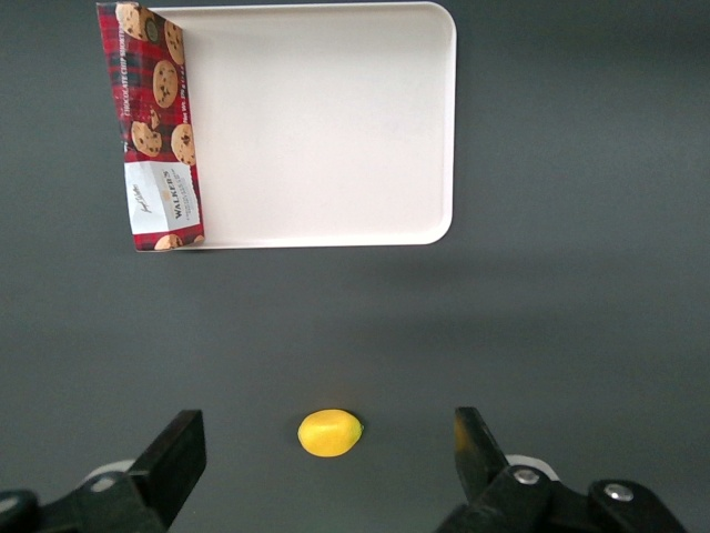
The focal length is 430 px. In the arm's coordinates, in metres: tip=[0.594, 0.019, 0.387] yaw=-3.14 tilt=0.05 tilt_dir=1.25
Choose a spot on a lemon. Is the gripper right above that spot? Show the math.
Lemon: at (330, 433)
Spot straight below the gripper: (351, 249)
Offset right in the image: about -0.029 m
Offset up in the image: about -0.235 m
Image right, in the arm's axes = (cos(yaw), sin(yaw)) = (cos(-3.14), sin(-3.14)) = (-1.000, -0.002)
Image up, in the arm's axes = (-sin(yaw), cos(yaw)) = (0.002, -1.000)
Move = offset right * image right + offset up * image up = -0.029 * (-1.000, -0.002) + (-0.235) * (0.002, -1.000) = (0.029, 0.235) m
Target = tip + move = (0.594, 0.019) + (0.029, 0.235) = (0.623, 0.254) m
Distance to move = sqrt(0.029^2 + 0.235^2) = 0.237 m
Lined up (within 0.02 m)? 0.237 >= 0.02, so no
